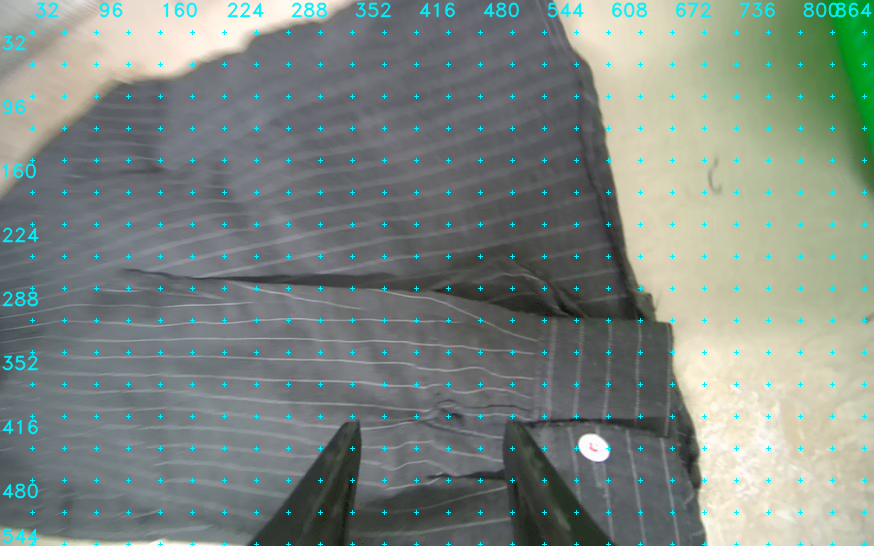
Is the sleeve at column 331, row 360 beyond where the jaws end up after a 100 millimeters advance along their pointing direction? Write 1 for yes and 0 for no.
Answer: 0
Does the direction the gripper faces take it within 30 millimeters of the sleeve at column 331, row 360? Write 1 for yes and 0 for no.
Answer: 0
